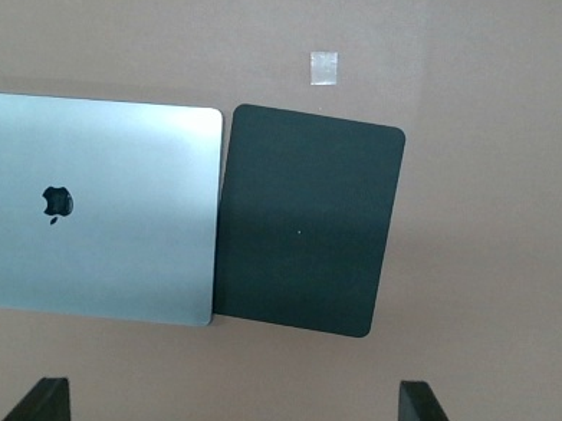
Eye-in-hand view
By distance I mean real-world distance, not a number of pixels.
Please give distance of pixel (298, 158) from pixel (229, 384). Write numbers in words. Nine inches.
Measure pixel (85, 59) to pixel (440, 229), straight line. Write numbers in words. Fifteen inches.
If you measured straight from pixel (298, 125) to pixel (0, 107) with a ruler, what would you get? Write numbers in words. Eleven inches.
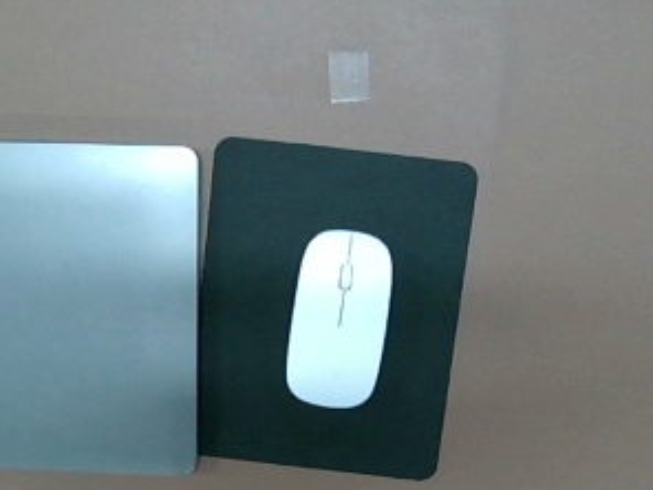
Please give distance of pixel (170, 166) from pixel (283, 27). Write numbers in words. Four inches.
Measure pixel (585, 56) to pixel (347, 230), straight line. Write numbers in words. Seven inches.
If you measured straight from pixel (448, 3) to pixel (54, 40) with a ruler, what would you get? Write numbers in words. Nine inches.
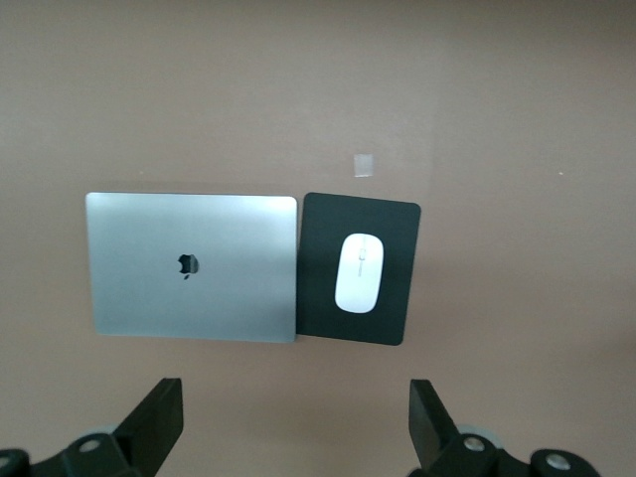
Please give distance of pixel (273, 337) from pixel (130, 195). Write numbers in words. Eleven inches.
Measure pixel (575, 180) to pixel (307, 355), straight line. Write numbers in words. Eighteen inches.
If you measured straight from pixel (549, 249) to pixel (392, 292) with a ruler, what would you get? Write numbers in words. Nine inches.
